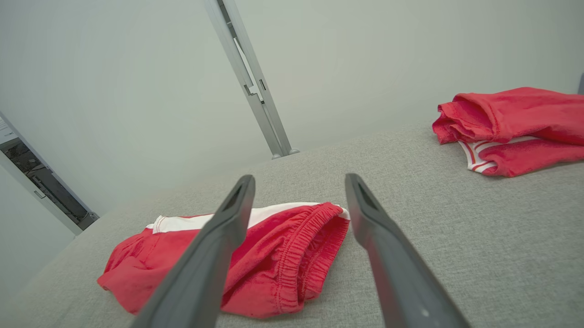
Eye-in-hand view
[INFO] estimated depth of the point at (266,77): 27.5 inches
[INFO] the point at (455,126) rearward offset from the point at (127,299): 2.2 inches
[INFO] the point at (59,94) camera range: 30.8 inches
[INFO] measured distance the point at (127,299) to the point at (55,310): 7.7 inches
[INFO] which nearer the point at (438,226) vs the point at (55,310): the point at (438,226)
